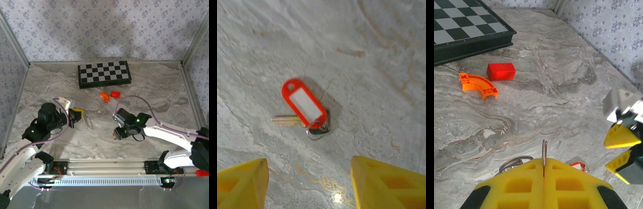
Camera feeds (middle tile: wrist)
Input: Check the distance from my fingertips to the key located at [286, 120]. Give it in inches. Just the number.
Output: 3.0
